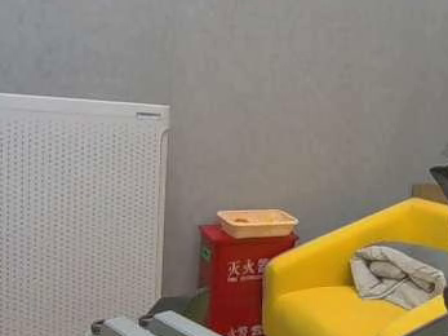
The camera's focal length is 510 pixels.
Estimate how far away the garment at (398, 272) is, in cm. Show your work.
Physical span ≈ 14.7 cm
Edge pixels: (391, 302), (403, 253)
Span in pixels = √((403 − 391)² + (302 − 253)²) = 50 px
Distance = focal length × physical span / span in pixels = 510 × 14.7 / 50 = 149.9 cm
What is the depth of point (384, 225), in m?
1.685
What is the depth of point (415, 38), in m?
2.098
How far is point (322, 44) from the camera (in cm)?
190.9
